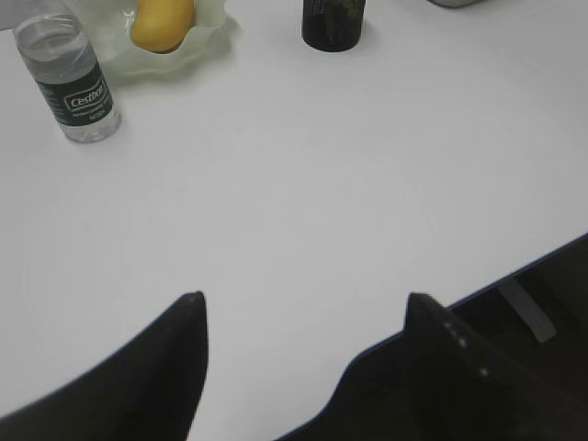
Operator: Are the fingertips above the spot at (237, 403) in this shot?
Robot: yes
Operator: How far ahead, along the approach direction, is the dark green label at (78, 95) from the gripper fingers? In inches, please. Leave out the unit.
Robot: 12.8
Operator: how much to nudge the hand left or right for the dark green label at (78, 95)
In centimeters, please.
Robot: 20.3 left
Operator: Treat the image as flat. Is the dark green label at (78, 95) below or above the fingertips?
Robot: above
